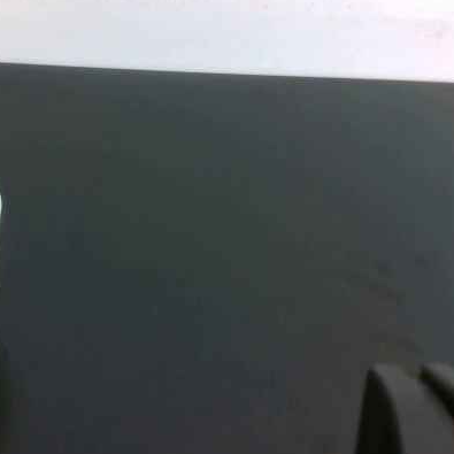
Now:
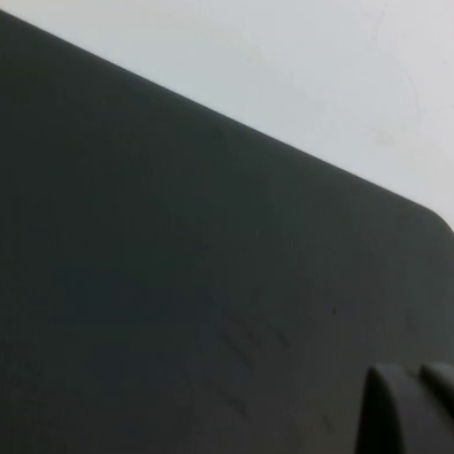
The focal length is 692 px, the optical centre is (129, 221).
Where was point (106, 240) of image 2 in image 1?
[189, 225]
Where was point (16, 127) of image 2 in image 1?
[59, 154]
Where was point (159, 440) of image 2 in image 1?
[328, 400]
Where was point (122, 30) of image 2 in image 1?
[127, 33]
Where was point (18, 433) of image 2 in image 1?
[172, 440]
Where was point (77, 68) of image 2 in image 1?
[98, 84]
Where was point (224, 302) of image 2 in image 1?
[339, 243]
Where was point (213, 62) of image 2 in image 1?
[228, 26]
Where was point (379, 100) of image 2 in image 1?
out of view
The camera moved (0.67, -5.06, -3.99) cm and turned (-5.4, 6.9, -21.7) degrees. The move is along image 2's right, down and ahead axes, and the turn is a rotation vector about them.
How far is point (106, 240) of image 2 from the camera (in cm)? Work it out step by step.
In image 1: (189, 225)
Lens distortion: small
Corrected for the turn = (189, 225) rotated by (5.4, -6.9, 21.7) degrees = (114, 168)
Shift in y = 168 - 240 = -72 px
Pixels from centre = 168 - 221 = -53 px
Depth = (focal length × move down - pixels from centre × move ahead) / shift = (692 × (-5.06) - (-53) × (-3.99)) / (-72) = (-3501.52 - 211.47) / (-72) = -3712.99 / (-72) = 51.6 cm
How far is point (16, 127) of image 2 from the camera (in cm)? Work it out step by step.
In image 1: (59, 154)
Lens distortion: small
Corrected for the turn = (59, 154) rotated by (5.4, -6.9, 21.7) degrees = (17, 49)
Shift in y = 49 - 127 = -78 px
Pixels from centre = 49 - 221 = -172 px
Depth = (focal length × move down - pixels from centre × move ahead) / shift = (692 × (-5.06) - (-172) × (-3.99)) / (-78) = (-3501.52 - 686.28) / (-78) = -4187.8 / (-78) = 53.7 cm
